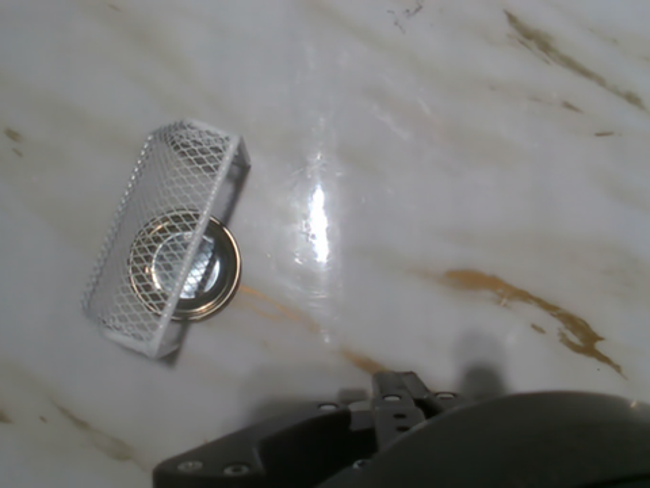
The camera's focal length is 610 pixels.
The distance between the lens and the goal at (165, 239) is 13.4 inches.
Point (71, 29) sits 13.9 inches from the camera.
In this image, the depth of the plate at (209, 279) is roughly 13.4 inches.
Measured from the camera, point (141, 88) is 13.9 inches away.
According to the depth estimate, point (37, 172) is 13.5 inches from the camera.
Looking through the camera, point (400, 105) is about 14.2 inches away.
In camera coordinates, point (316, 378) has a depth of 13.4 inches.
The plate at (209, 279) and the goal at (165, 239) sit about 1.3 inches from each other.
